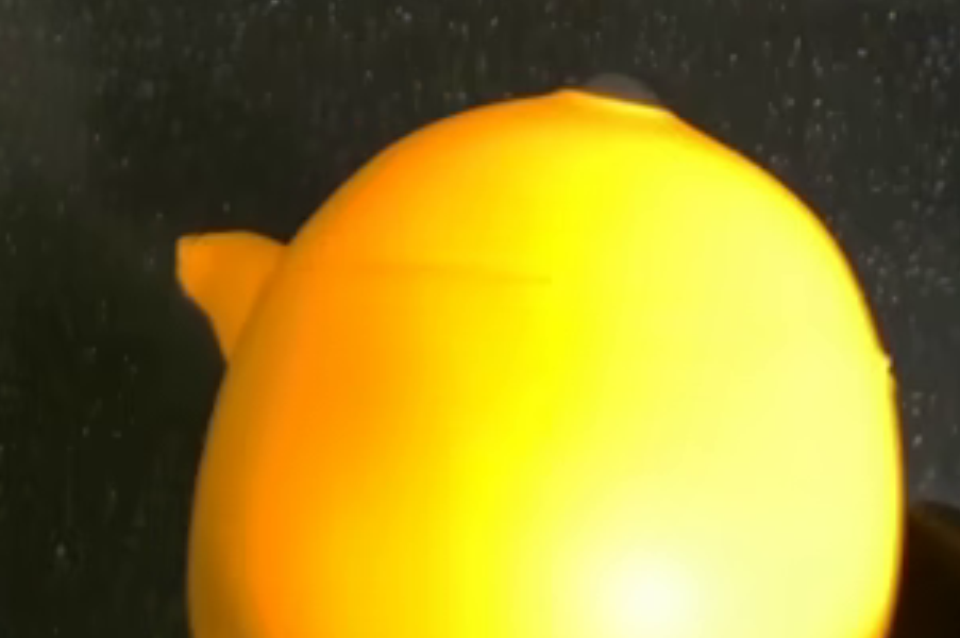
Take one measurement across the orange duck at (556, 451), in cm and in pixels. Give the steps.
Real size ≈ 5.6 cm
Opposite edges: (203, 465), (901, 438)
Size in the image = sqrt((901 - 203)^2 + (465 - 438)^2) = 699 px
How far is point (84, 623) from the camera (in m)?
0.20
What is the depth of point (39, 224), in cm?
22.8
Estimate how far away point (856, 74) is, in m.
0.22
